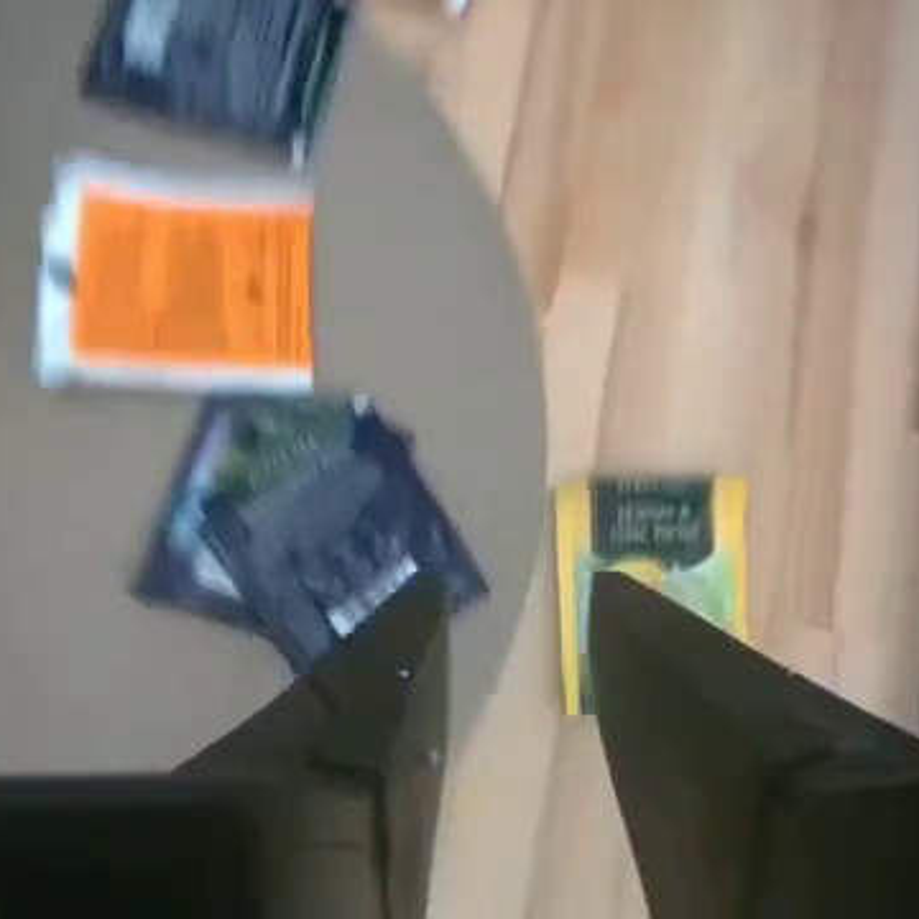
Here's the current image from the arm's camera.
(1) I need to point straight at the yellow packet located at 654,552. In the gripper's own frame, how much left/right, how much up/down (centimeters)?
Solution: right: 5.7 centimeters, then down: 6.7 centimeters
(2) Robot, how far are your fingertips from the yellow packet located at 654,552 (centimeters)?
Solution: 17.4 centimeters
